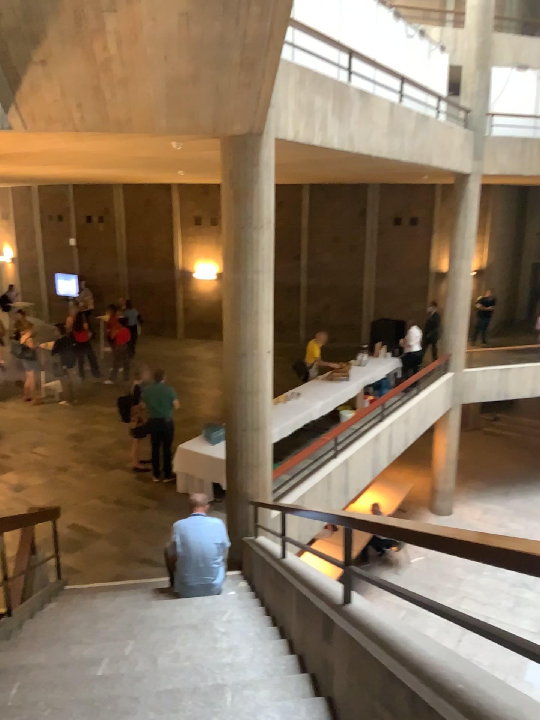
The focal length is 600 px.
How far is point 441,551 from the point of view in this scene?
1603 millimetres

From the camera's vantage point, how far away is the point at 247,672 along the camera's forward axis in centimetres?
319

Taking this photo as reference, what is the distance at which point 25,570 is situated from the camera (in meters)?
4.80

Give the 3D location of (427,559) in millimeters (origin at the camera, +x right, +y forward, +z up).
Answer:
(620, 2359, -812)

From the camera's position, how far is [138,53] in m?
4.47

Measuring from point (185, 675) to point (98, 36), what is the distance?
13.8 feet

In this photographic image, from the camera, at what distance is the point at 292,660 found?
11.0ft

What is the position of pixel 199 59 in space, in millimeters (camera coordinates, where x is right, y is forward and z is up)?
(-520, 4531, 2201)

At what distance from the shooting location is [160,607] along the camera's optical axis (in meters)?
4.75

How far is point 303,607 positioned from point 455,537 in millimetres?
1987

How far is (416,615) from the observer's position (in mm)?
2309

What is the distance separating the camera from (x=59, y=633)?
4.18m

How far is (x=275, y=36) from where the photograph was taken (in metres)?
4.50

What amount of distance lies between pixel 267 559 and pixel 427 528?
9.74 ft

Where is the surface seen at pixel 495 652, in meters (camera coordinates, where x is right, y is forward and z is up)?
(0.67, 1.77, -0.88)
